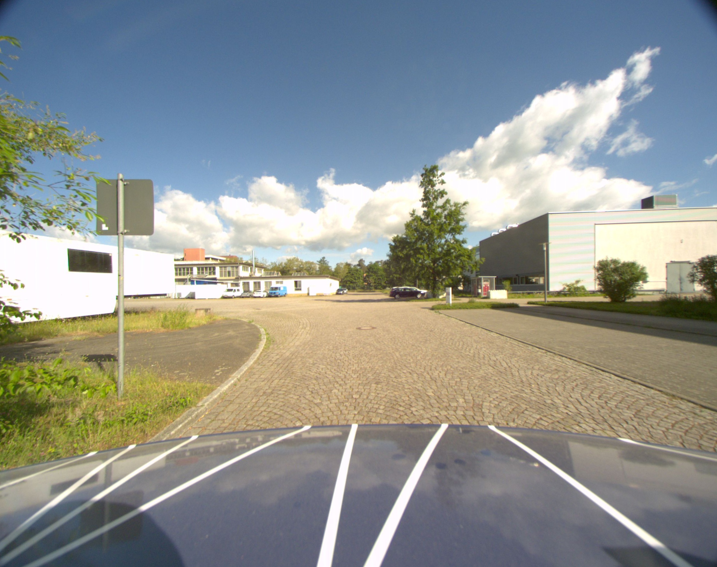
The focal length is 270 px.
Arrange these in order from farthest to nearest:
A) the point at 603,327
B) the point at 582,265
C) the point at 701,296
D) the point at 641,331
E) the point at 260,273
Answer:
the point at 260,273, the point at 582,265, the point at 701,296, the point at 603,327, the point at 641,331

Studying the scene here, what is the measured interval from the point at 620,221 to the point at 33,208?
1537 inches

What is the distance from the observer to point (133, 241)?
11.3 ft

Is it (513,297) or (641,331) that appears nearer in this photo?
(641,331)

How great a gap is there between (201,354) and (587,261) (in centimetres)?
3480

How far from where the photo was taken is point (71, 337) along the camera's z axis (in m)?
9.34

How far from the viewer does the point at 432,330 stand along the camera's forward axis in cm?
950

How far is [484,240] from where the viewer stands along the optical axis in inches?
1709

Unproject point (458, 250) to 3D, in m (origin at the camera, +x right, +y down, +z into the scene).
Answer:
(8.81, -2.91, 23.82)

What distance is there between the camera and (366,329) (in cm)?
1033

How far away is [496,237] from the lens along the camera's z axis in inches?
1546

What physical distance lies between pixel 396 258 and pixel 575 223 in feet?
61.4

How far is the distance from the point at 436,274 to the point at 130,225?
2509 centimetres

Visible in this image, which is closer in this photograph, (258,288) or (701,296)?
(701,296)

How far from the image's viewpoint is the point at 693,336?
23.5ft

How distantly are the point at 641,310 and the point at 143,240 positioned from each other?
17.8 meters

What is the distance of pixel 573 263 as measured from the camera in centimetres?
2768

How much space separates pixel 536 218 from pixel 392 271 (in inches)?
1090

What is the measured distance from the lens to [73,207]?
4.78 feet

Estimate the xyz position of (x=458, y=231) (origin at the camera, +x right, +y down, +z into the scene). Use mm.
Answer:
(9405, -4838, 25291)

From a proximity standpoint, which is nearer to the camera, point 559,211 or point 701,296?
point 701,296

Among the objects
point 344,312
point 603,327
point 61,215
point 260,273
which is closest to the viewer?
point 61,215

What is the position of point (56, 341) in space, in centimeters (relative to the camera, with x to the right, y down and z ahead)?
(-1024, 196, 882)
